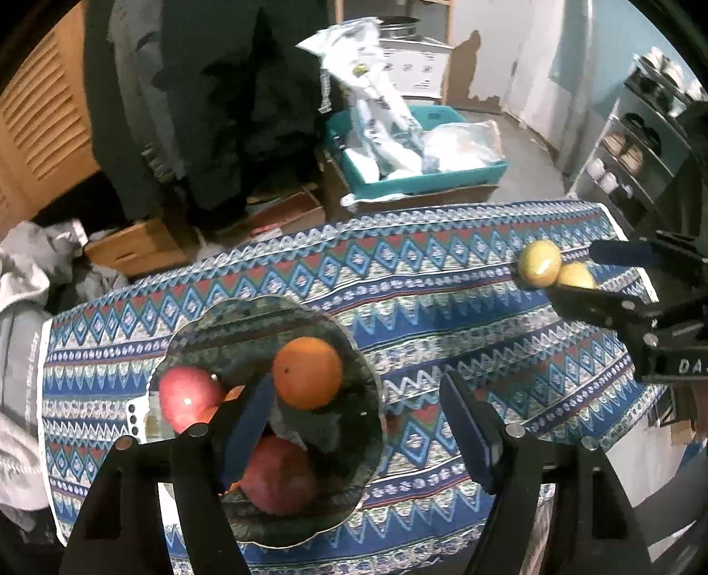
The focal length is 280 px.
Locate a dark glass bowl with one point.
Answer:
[248, 320]

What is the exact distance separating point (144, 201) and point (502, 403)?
67.8cm

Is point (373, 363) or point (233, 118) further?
point (233, 118)

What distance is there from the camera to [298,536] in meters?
0.160

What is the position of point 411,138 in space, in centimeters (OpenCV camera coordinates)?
(11.2, -29.7, 49.3)

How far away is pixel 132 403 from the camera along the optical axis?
0.246m

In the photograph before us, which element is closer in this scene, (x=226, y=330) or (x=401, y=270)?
(x=226, y=330)

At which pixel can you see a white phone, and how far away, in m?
(140, 413), 0.241 m

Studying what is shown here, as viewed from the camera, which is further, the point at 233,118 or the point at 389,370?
the point at 233,118

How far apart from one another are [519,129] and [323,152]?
1602 mm

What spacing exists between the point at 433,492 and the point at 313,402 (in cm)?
14.0

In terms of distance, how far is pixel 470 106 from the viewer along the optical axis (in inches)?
56.25

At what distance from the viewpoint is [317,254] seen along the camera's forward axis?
1.132 feet

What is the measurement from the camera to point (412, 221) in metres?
0.361

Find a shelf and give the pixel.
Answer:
[652, 153]

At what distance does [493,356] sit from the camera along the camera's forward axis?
0.290 meters

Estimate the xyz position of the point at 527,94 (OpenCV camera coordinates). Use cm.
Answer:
(109.4, -124.4, 120.7)

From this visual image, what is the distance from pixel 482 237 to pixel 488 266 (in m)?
0.047

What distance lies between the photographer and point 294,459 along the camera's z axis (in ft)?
0.643

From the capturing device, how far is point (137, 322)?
290mm
